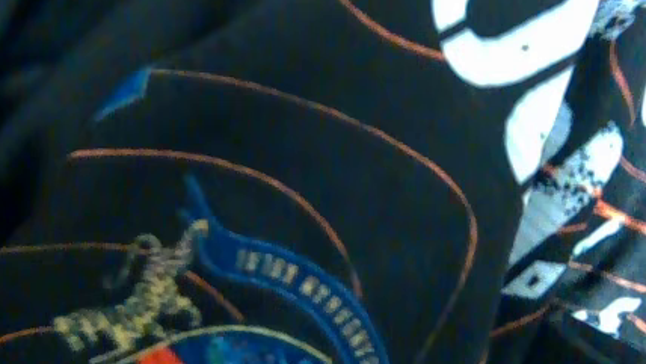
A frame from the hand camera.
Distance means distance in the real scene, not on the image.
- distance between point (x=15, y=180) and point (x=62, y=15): 3.3 centimeters
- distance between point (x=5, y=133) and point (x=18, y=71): 1.2 centimeters
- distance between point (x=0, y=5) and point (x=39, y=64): 1.3 centimeters
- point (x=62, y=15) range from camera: 9.0 centimeters
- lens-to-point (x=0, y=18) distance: 8.5 centimeters
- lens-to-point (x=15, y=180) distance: 8.8 centimeters
